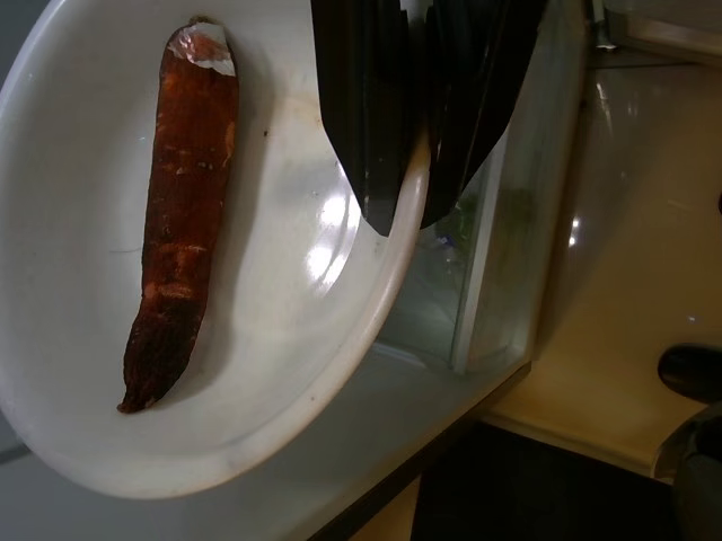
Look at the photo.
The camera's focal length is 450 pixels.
Of the spot at pixel (211,195) and the spot at pixel (306,397), which lies nearer to the camera? the spot at pixel (306,397)
Say the depth of the white plate at (102,371). Round it. around 0.15 meters
Depth estimate for the spot at pixel (331,253), please. Round it. around 0.12 meters
depth check: the spot at pixel (361,220) vs the spot at pixel (406,418), which is farther the spot at pixel (406,418)
Which is nearer in depth, the spot at pixel (388,355) or the spot at pixel (237,166)? the spot at pixel (237,166)
